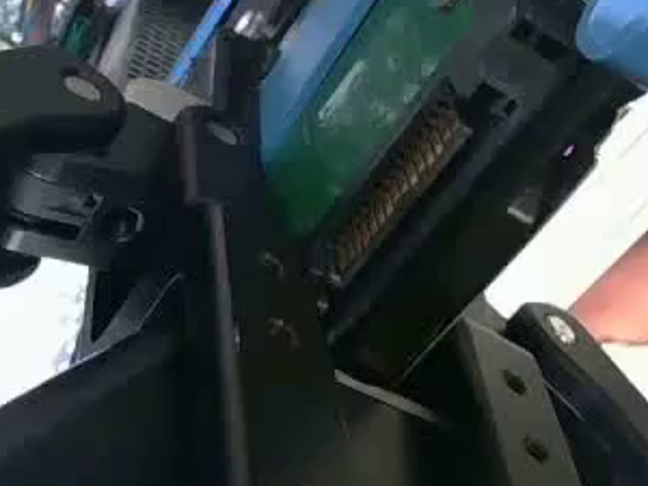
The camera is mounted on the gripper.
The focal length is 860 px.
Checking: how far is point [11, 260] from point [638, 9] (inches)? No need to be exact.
3 inches
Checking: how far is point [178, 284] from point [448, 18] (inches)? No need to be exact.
2 inches
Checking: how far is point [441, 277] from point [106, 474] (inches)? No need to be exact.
2 inches
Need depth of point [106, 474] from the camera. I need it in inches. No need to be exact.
3 inches
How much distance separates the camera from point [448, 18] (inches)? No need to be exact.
4 inches
